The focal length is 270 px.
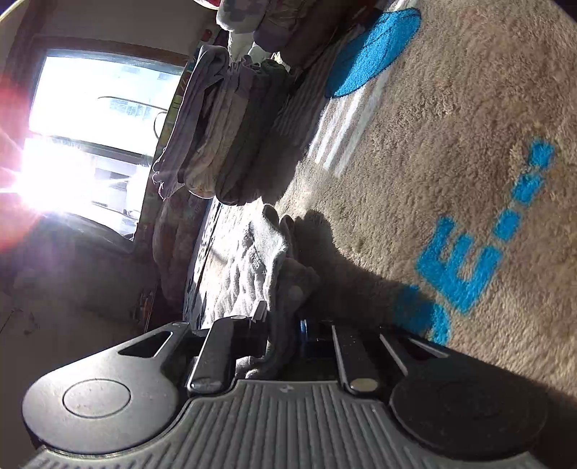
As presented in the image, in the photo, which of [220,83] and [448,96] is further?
[220,83]

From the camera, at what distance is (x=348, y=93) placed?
173 mm

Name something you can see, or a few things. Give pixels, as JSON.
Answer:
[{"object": "window", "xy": [90, 119]}]

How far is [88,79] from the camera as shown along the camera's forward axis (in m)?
1.241

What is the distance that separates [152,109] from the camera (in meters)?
1.473

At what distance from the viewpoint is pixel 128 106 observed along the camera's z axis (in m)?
1.426

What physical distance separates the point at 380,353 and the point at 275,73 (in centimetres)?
39.7

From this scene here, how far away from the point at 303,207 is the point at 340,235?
6.2 centimetres

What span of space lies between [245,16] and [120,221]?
1.840 m

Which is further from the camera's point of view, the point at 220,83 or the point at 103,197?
the point at 103,197

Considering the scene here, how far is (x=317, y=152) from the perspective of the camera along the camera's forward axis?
20.3 centimetres

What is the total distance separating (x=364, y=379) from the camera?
0.190ft

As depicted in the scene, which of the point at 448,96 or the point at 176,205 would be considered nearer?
the point at 448,96

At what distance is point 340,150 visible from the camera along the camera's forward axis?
168mm

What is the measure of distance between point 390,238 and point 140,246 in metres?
1.921

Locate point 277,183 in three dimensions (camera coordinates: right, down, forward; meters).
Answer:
(-0.008, -0.065, 0.283)

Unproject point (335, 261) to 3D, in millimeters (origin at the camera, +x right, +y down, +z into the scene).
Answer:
(27, 9, 142)

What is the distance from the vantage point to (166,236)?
143.0cm
